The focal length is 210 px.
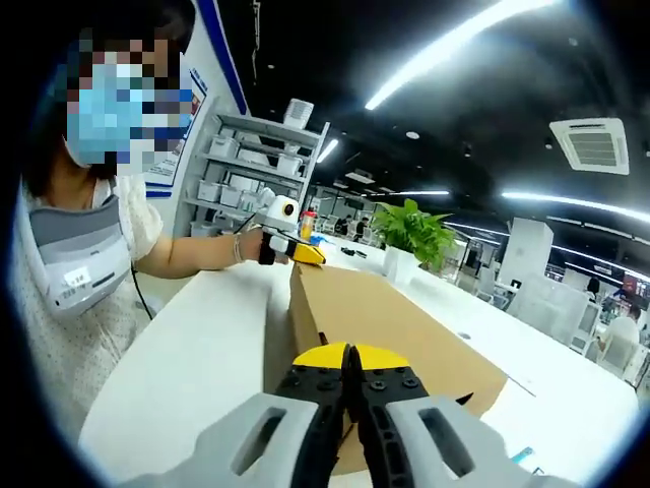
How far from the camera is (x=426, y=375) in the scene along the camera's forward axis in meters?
0.121

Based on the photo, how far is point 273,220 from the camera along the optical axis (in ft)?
1.252

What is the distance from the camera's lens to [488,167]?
2.892 metres

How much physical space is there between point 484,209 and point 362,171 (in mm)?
3447

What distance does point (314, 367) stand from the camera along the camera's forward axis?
0.083 m

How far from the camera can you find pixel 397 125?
296.0cm

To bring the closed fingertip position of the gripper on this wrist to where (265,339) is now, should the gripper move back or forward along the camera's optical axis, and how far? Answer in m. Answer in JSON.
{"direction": "forward", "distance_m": 0.131}

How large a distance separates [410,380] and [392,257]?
80.7 centimetres

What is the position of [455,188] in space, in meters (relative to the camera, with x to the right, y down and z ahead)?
(2.648, -1.386, 4.367)

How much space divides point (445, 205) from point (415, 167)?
1779 mm

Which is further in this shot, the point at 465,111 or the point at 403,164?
the point at 403,164

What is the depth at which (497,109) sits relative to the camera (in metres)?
1.571

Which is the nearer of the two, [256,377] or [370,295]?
[256,377]

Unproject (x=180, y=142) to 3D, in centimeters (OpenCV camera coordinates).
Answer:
(-159.9, -103.8, 146.5)

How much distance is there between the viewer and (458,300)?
0.815 meters

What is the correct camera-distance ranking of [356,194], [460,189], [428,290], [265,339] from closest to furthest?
1. [265,339]
2. [428,290]
3. [460,189]
4. [356,194]

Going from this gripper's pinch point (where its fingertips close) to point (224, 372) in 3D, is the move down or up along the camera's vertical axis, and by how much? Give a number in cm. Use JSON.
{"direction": "down", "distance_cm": 7.4}

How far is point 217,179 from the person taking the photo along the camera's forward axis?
2850mm

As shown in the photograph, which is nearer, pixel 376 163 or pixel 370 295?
pixel 370 295

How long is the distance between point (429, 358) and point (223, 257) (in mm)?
414

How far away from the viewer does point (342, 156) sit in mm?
4952

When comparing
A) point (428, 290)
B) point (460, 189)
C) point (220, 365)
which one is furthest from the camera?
point (460, 189)

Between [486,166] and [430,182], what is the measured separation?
72.50 inches

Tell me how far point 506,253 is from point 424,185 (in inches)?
106.45

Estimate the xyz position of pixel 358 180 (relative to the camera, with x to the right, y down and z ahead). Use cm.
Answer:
(40.5, -171.3, 524.4)

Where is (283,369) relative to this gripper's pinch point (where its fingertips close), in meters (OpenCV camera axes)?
(-0.079, 0.085, 0.085)

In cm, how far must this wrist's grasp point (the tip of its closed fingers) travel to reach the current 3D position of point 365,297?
13.3
